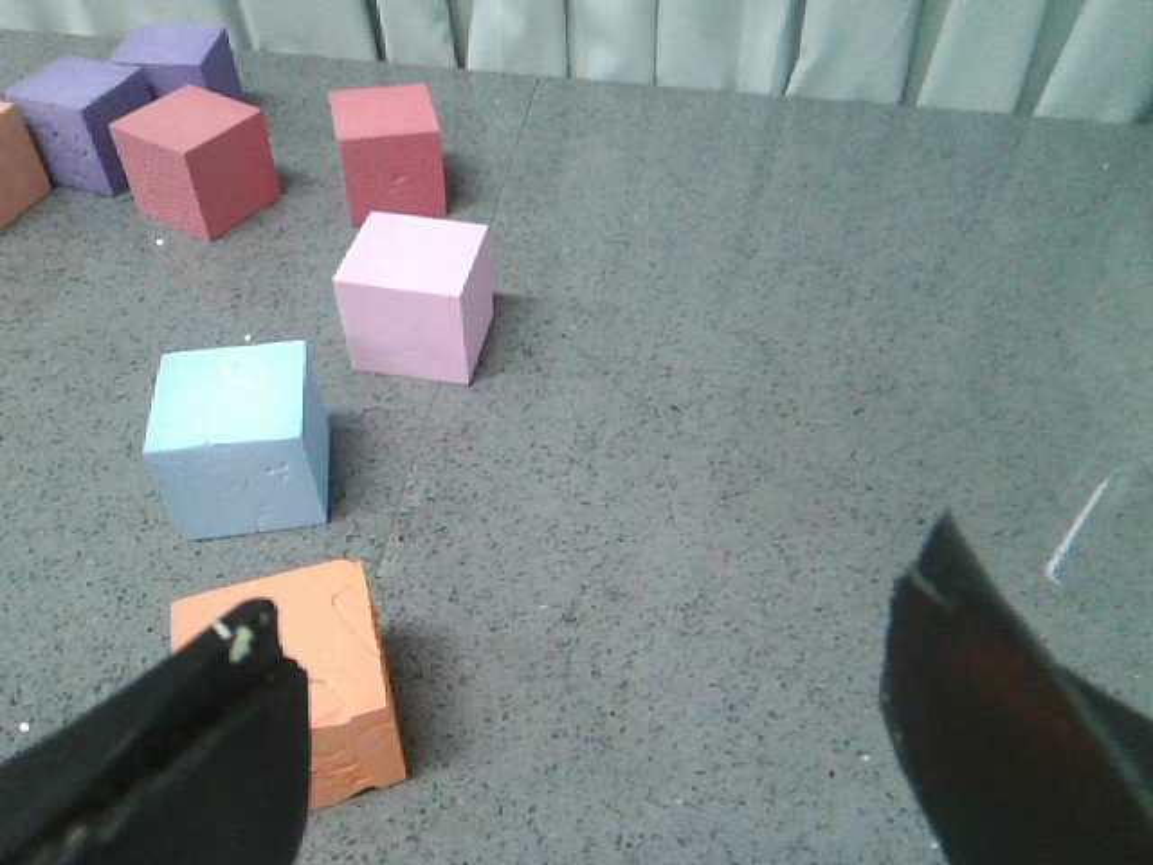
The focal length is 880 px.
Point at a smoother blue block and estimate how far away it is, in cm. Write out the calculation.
Location: (240, 438)
Opposite edges: (226, 346), (247, 534)
Span in the image = √((247 - 226)² + (534 - 346)²) = 189 px
Physical span ≈ 8.3 cm
Distance = focal length × physical span / span in the image = 880 × 8.3 / 189 = 38.6 cm
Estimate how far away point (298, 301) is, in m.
0.50
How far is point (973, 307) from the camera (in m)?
0.52
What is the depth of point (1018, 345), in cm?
49.6
